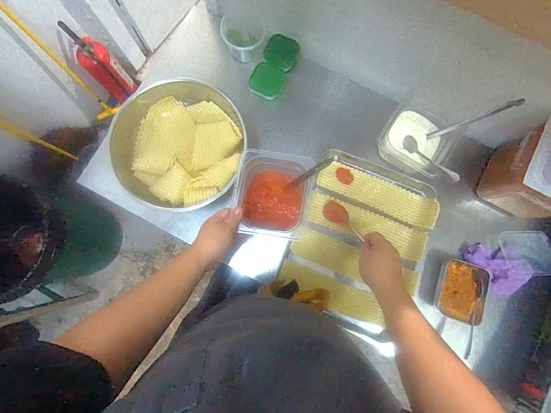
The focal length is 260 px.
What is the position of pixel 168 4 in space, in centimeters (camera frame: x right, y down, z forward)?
(-53.8, -102.0, 131.7)

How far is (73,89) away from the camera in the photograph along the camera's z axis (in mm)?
1251

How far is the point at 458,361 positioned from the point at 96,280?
1.51 metres

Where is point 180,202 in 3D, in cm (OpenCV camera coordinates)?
(-22.7, -1.0, 62.5)

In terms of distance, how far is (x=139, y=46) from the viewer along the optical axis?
135.2 cm

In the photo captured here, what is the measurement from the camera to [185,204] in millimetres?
602

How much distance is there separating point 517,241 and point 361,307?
0.43 m

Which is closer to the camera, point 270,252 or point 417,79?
point 417,79

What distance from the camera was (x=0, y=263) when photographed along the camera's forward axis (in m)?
1.13

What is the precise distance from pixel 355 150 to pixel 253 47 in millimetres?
390

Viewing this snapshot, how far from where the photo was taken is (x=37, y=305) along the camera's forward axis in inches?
43.27

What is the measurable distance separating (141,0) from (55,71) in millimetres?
510

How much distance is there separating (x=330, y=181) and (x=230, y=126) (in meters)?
0.29

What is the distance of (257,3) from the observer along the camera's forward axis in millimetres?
672

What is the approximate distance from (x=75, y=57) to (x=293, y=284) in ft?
4.45

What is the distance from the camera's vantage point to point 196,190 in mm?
618

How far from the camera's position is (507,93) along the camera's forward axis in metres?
0.54

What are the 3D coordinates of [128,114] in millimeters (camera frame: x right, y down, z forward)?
(-336, -211, 597)

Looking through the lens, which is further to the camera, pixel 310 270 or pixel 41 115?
pixel 41 115

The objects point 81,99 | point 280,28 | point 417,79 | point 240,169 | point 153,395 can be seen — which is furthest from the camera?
point 81,99

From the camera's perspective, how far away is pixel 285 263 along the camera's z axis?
64.0cm

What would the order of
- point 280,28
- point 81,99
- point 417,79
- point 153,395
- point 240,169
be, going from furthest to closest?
point 81,99, point 280,28, point 417,79, point 240,169, point 153,395

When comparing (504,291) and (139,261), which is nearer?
(504,291)
